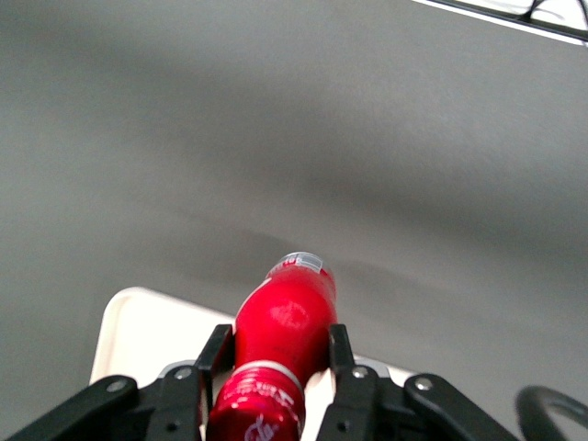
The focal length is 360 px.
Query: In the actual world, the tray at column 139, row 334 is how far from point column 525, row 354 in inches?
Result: 16.3
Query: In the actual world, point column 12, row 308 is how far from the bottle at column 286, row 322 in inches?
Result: 16.5
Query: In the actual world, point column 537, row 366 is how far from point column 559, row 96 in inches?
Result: 10.7
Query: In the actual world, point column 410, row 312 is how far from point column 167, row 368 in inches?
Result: 11.9
